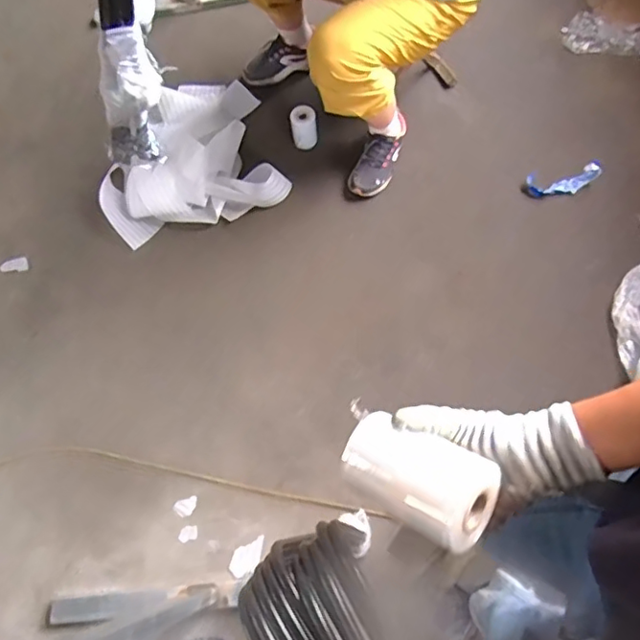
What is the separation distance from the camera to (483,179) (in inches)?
66.61

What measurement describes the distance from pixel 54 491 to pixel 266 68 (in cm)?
127.3

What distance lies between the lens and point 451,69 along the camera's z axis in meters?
1.709

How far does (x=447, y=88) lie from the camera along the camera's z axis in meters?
1.699

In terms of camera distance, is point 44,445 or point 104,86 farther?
point 44,445

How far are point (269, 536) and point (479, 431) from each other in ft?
3.104

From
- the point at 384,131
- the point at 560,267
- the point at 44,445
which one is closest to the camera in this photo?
the point at 44,445

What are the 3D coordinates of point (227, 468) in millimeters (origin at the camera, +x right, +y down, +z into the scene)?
(-212, 339, 1288)

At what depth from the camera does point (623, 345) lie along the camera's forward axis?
136.2 cm

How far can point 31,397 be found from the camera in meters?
1.378

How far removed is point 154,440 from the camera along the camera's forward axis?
4.290ft

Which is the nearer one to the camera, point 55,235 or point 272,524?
point 272,524

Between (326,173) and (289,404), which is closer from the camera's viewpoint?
(289,404)

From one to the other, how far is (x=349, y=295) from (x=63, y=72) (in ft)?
4.242

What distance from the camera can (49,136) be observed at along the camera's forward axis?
1.992 m

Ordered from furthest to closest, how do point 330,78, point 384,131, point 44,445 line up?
1. point 384,131
2. point 44,445
3. point 330,78

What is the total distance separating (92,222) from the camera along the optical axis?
1525 millimetres

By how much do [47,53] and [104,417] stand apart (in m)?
1.265

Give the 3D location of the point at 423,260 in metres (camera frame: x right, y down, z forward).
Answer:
(0.288, -0.166, 1.559)

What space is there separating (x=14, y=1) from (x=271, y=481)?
1.616m

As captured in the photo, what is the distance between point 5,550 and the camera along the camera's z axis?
124.7cm

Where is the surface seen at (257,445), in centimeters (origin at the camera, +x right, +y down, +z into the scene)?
(-14.6, 29.0, 130.7)
